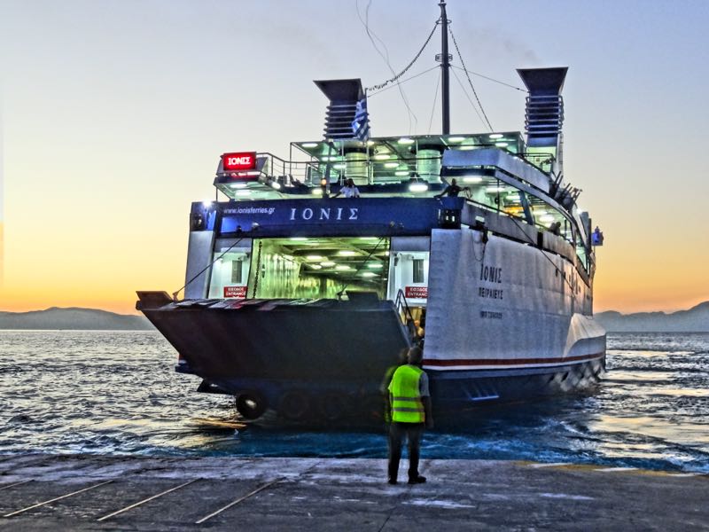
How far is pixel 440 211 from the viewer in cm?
1756

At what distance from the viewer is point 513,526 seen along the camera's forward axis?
7.47 m

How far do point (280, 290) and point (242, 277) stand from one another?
2.58 metres

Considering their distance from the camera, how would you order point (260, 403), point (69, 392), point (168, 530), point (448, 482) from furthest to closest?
point (69, 392) → point (260, 403) → point (448, 482) → point (168, 530)

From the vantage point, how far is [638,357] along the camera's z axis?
7744 centimetres

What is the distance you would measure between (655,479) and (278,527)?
16.7 feet

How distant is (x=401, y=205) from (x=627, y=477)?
9064mm

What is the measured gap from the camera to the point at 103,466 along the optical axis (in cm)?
1120

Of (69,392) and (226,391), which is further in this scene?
(69,392)

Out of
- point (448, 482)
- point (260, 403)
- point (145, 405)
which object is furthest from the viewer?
point (145, 405)

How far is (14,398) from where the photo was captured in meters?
30.6

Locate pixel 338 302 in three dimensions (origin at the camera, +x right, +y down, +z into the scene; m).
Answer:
(-0.32, 0.73, 15.86)

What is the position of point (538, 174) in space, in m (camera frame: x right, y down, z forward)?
(5.27, -2.63, 22.97)

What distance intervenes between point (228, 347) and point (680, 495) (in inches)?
413

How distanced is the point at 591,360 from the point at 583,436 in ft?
43.4

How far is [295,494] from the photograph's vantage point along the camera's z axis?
8.91 metres

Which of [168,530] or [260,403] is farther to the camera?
[260,403]

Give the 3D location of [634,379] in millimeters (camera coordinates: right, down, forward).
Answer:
(14926, 6013, 42625)

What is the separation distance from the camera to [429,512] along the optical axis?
801 cm

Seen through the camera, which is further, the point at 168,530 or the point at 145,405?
the point at 145,405

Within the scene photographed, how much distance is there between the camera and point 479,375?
18.3 metres

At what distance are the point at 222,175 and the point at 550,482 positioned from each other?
1308cm

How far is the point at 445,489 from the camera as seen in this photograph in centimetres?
917
